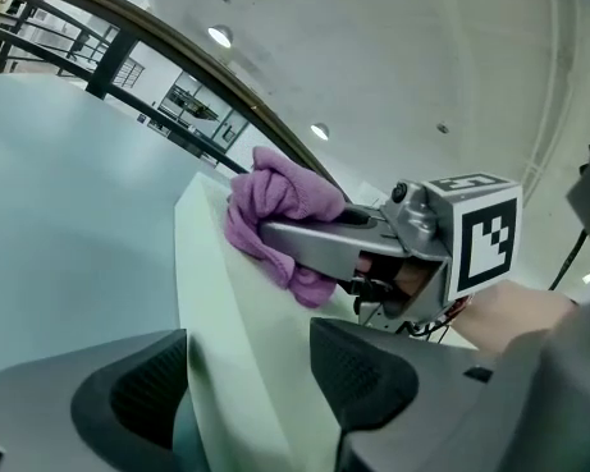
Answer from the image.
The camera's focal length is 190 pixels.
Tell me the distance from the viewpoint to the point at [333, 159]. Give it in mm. 5505 millimeters
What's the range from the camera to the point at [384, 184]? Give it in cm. 488.3 centimeters
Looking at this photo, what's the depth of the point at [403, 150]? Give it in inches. 145.3 inches
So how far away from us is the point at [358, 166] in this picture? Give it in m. 5.083 meters
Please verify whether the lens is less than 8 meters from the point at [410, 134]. yes
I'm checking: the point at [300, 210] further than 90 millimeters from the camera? yes
